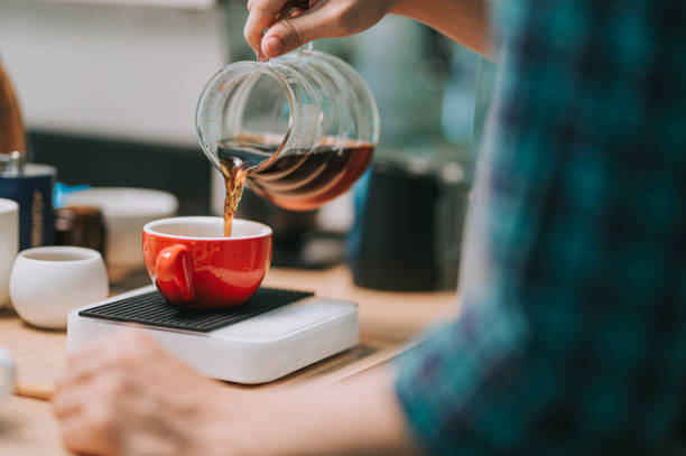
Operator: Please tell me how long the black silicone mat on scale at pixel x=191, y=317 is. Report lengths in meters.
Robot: ~0.163 m
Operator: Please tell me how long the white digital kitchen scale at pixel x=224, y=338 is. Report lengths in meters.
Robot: ~0.198 m
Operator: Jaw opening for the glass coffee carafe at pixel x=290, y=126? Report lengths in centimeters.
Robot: ~11.9 cm
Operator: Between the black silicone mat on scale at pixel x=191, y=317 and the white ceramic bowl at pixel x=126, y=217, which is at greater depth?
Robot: The white ceramic bowl
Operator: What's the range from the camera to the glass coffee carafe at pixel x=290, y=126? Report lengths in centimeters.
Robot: ~89.0 cm
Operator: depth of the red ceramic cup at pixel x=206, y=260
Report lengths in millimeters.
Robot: ~888 mm
